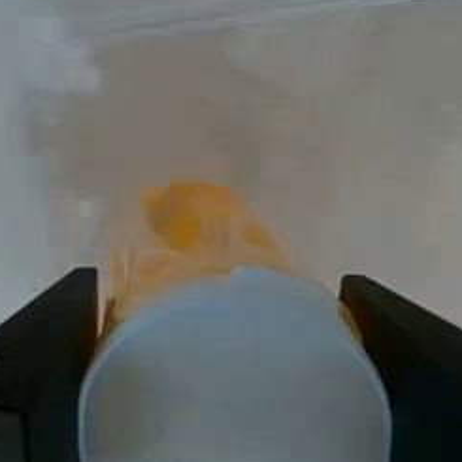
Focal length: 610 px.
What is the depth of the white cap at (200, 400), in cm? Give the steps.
Physical size: about 3.9 cm
Endpoints: (80, 400), (385, 400)
Apparent size = 385 - 80 = 305 px
Distance from the camera = focal length * physical size / apparent size = 610 * 3.9 / 305 = 7.8 cm
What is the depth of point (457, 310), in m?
0.194
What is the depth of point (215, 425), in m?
0.080
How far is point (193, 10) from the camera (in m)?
0.166
